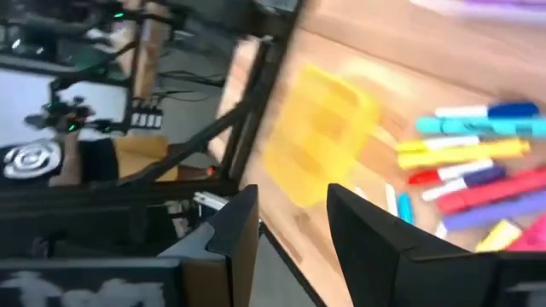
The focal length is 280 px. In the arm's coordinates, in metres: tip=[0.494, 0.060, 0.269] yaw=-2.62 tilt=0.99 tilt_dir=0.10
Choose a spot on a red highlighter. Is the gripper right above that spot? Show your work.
Red highlighter: at (525, 182)
Where the gripper would land: (511, 169)
Offset right in the image ≈ 0.014 m
Offset up in the image ≈ -0.010 m
Image right, in the arm's axes = (cos(yaw), sin(yaw)) = (cos(-2.62), sin(-2.62)) = (-0.867, -0.498)
Image up, in the arm's axes = (-sin(yaw), cos(yaw)) = (0.498, -0.867)
Move = offset right × image right + offset up × image up = 0.014 × (-0.867, -0.498) + (-0.010) × (0.498, -0.867) = (-0.017, 0.002) m
Target = tip + move = (0.494, 0.060) + (-0.017, 0.002) = (0.477, 0.062) m
Length of the move = √((-0.017)² + 0.002²) = 0.017 m
Lined up (within 0.02 m)? 0.017 < 0.02, so yes
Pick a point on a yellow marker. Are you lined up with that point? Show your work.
Yellow marker: at (508, 148)
Where the gripper would land: (511, 169)
Offset right in the image ≈ 0.001 m
Offset up in the image ≈ 0.020 m
Image right, in the arm's axes = (cos(yaw), sin(yaw)) = (cos(-2.62), sin(-2.62)) = (-0.867, -0.498)
Image up, in the arm's axes = (-sin(yaw), cos(yaw)) = (0.498, -0.867)
Move = offset right × image right + offset up × image up = 0.001 × (-0.867, -0.498) + 0.020 × (0.498, -0.867) = (0.009, -0.018) m
Target = tip + move = (0.494, 0.060) + (0.009, -0.018) = (0.503, 0.042) m
Length of the move = √(0.009² + (-0.018)²) = 0.02012 m
Lined up (within 0.02 m)? 0.02012 ≥ 0.02, so no
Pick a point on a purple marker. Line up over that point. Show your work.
Purple marker: at (488, 175)
Where the gripper would land: (511, 169)
Offset right in the image ≈ -0.015 m
Offset up in the image ≈ -0.006 m
Image right, in the arm's axes = (cos(yaw), sin(yaw)) = (cos(-2.62), sin(-2.62)) = (-0.867, -0.498)
Image up, in the arm's axes = (-sin(yaw), cos(yaw)) = (0.498, -0.867)
Move = offset right × image right + offset up × image up = -0.015 × (-0.867, -0.498) + (-0.006) × (0.498, -0.867) = (0.010, 0.013) m
Target = tip + move = (0.494, 0.060) + (0.010, 0.013) = (0.504, 0.073) m
Length of the move = √(0.010² + 0.013²) = 0.016 m
Lined up before moving (within 0.02 m)? 0.016 < 0.02, so yes
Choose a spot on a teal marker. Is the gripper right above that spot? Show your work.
Teal marker: at (404, 199)
Where the gripper would land: (511, 169)
Offset right in the image ≈ -0.102 m
Offset up in the image ≈ -0.044 m
Image right, in the arm's axes = (cos(yaw), sin(yaw)) = (cos(-2.62), sin(-2.62)) = (-0.867, -0.498)
Image up, in the arm's axes = (-sin(yaw), cos(yaw)) = (0.498, -0.867)
Move = offset right × image right + offset up × image up = -0.102 × (-0.867, -0.498) + (-0.044) × (0.498, -0.867) = (0.067, 0.089) m
Target = tip + move = (0.494, 0.060) + (0.067, 0.089) = (0.561, 0.149) m
Length of the move = √(0.067² + 0.089²) = 0.111 m
Lined up (within 0.02 m)? 0.111 ≥ 0.02, so no
